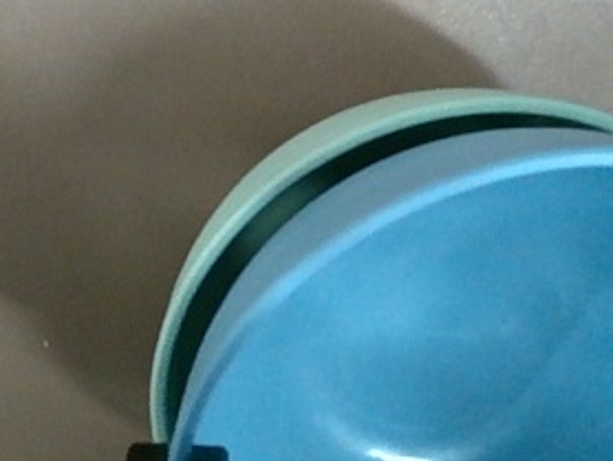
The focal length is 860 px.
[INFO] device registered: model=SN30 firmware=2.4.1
(1) Is it the case that the surface at x=157, y=426 is closer to the camera than the surface at x=162, y=179?
Solution: Yes
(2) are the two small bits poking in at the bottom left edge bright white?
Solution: No, those two small bits are black.
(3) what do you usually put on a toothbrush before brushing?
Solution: Toothpaste
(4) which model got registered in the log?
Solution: The registered model is SN30.
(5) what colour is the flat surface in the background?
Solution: The surface is a greyish brown.
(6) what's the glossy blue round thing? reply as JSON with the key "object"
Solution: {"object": "bowl"}
